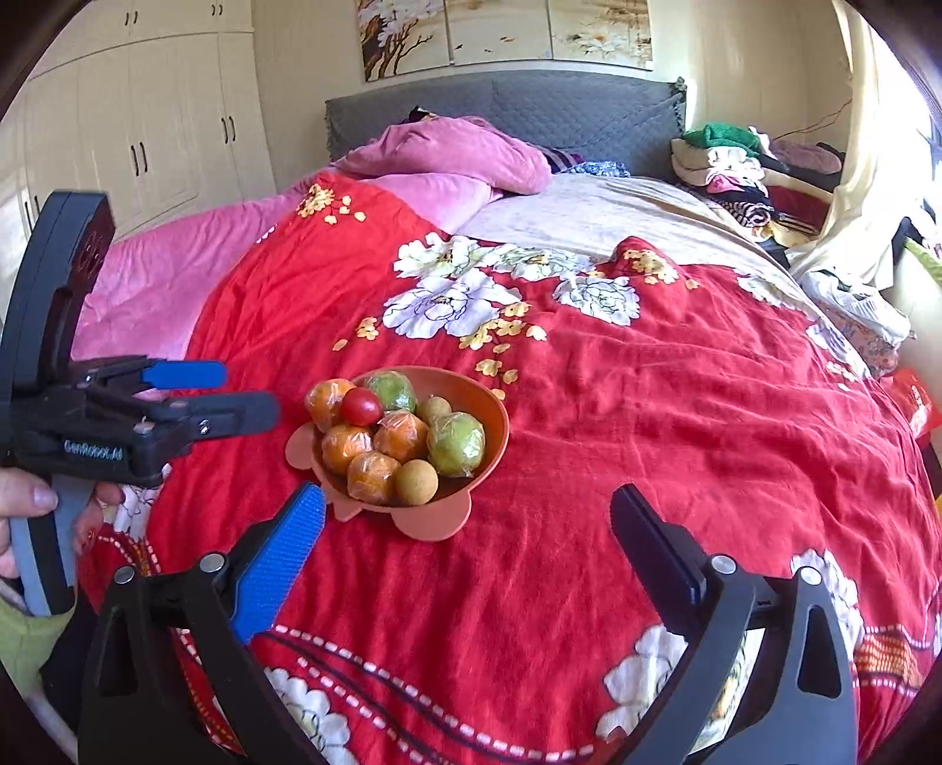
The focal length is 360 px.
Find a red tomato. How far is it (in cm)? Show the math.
Location: (361, 406)
Edge pixels: (349, 425), (373, 393)
Span in pixels = √((373 − 349)² + (425 − 393)²) = 40 px
Physical span ≈ 2.9 cm
Distance from the camera = focal length × physical span ÷ span in pixels = 360 × 2.9 ÷ 40 = 26.1 cm
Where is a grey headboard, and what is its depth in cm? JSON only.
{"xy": [501, 103], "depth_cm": 152.0}
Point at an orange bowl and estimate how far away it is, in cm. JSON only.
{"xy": [497, 415], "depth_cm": 25.8}
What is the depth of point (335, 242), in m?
0.447
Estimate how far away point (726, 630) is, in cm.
4.2
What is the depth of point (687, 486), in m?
0.204
